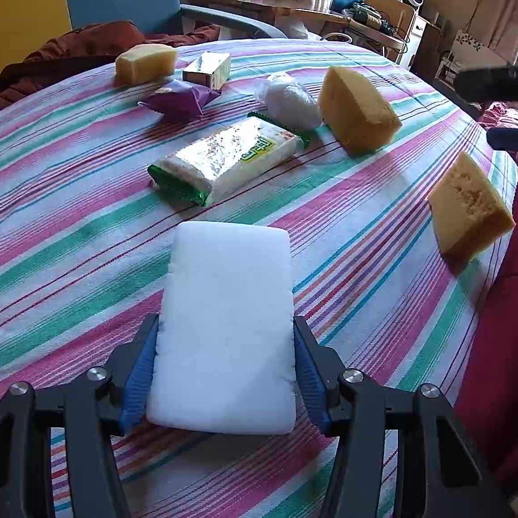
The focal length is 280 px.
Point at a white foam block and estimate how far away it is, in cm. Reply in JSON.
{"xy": [224, 369], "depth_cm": 9.9}
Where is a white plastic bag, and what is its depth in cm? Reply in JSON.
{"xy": [288, 101], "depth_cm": 20.8}
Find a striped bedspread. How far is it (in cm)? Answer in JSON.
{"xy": [41, 217], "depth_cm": 15.7}
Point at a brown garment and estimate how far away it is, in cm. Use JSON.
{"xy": [91, 46], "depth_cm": 34.8}
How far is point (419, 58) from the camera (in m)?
1.490
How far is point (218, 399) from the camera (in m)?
0.092
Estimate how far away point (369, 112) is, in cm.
18.6
